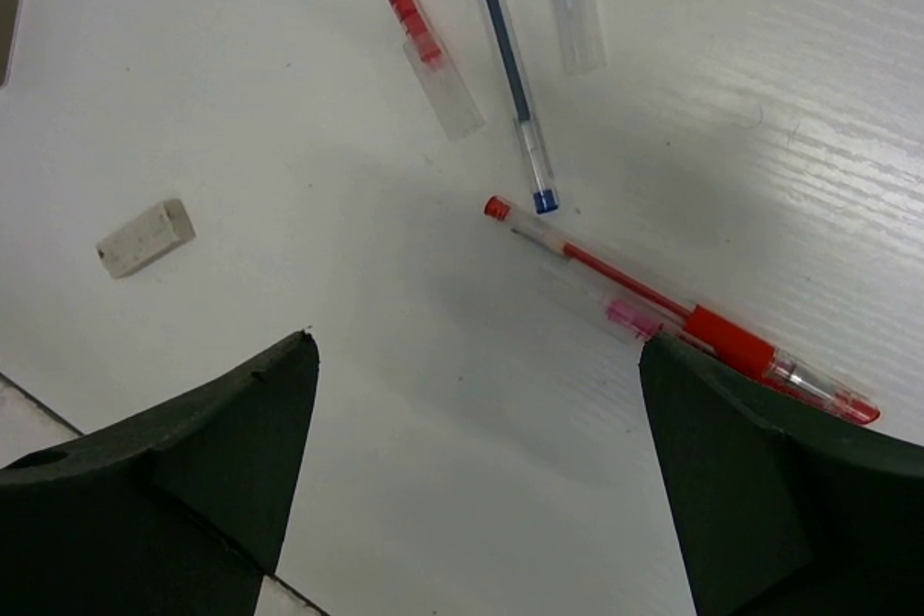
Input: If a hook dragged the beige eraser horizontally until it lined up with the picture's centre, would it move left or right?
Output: right
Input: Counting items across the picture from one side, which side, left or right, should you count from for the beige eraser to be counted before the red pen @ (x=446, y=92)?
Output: left
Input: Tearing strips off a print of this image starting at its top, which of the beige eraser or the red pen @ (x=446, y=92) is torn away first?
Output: the red pen
